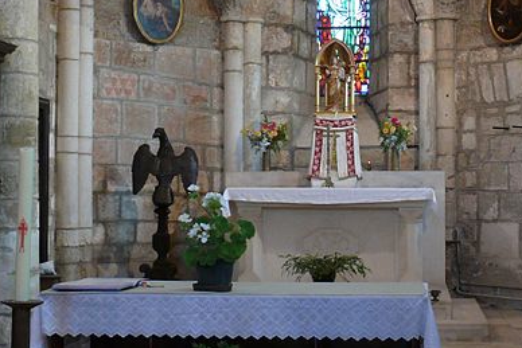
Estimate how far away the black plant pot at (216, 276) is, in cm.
470.7
